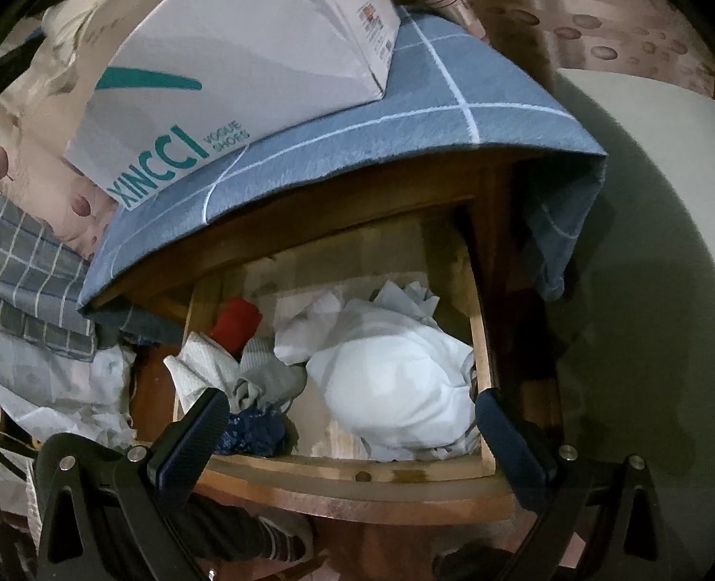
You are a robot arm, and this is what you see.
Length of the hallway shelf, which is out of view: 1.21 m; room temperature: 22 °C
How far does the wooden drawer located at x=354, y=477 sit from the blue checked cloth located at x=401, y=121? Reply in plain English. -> approx 9.3 inches
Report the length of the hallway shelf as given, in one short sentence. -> The hallway shelf is 1.21 m long.
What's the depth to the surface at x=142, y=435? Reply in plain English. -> About 30.7 inches.
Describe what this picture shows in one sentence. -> An open wooden drawer holding white, grey, red and dark blue fabric items sits under a surface covered with a blue cloth and a white shoe box, with two dark gripper fingers in the foreground.
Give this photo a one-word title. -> Drawer
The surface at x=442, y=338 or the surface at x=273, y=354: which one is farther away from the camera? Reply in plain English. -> The surface at x=273, y=354 is farther.
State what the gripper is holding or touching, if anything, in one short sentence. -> The gripper's fingers are open and not holding anything.
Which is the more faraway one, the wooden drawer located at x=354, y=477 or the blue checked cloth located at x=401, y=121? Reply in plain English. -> It would be the wooden drawer.
